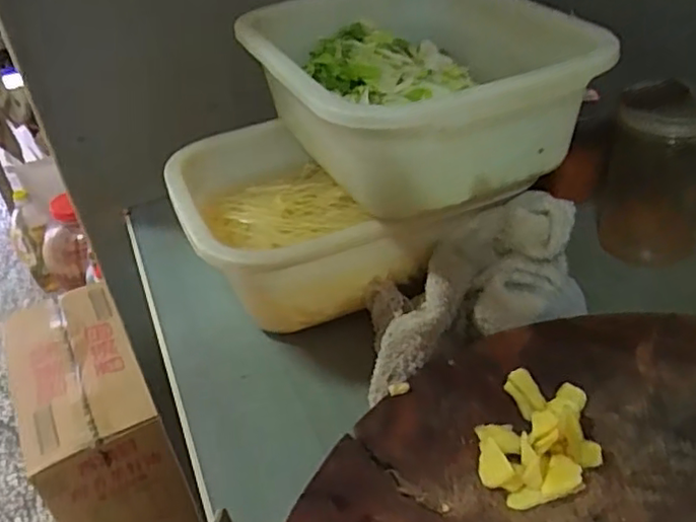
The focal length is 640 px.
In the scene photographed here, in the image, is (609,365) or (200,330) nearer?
(609,365)

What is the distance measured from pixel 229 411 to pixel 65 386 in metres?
0.651

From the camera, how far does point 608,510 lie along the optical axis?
0.342 metres

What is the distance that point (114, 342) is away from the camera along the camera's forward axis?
109.4 centimetres

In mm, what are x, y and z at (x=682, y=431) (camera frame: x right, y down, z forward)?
(194, 99, 373)

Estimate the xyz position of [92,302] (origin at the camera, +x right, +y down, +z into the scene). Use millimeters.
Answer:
(-467, 76, 1184)

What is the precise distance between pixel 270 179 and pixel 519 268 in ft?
0.838

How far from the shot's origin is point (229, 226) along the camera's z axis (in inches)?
22.45

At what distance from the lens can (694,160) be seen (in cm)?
49.8

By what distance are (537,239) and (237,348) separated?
0.827 ft

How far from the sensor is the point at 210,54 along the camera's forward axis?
0.563 meters

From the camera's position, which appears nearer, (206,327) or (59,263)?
(206,327)

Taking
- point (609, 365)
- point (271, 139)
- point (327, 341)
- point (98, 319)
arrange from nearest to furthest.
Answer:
point (609, 365) < point (327, 341) < point (271, 139) < point (98, 319)

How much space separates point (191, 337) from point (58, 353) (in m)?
0.655

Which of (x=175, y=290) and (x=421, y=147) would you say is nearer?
(x=421, y=147)

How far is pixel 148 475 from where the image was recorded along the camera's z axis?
1.014 metres

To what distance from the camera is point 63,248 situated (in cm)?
162.1

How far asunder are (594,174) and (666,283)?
0.423 ft

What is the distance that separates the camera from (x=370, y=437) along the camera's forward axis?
393 millimetres

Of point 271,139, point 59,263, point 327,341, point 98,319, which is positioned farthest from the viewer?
point 59,263

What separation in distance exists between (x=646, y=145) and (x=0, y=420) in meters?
1.503

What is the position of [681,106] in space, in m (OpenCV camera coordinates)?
(0.252, -0.117, 0.486)

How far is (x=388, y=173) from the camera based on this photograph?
1.501 ft
